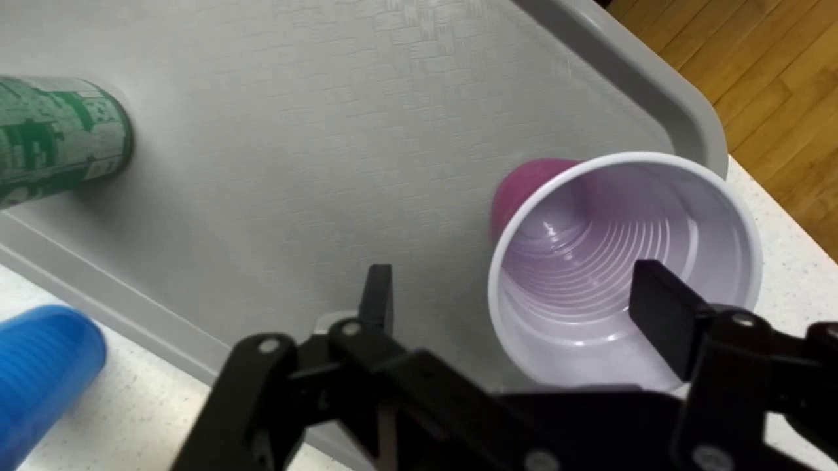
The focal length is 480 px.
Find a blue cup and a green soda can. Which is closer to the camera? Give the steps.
Blue cup: pixel (50, 337), depth ≈ 27.4 cm
Green soda can: pixel (65, 126), depth ≈ 21.6 cm
Comparison: 21.6 < 27.4
Closer to the camera: green soda can
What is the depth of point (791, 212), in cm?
117.3
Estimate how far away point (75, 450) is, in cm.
33.4
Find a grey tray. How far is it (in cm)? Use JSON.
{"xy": [338, 116], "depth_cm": 26.3}
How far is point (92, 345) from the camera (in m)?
0.298
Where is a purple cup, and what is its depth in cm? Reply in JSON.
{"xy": [600, 213], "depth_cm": 24.9}
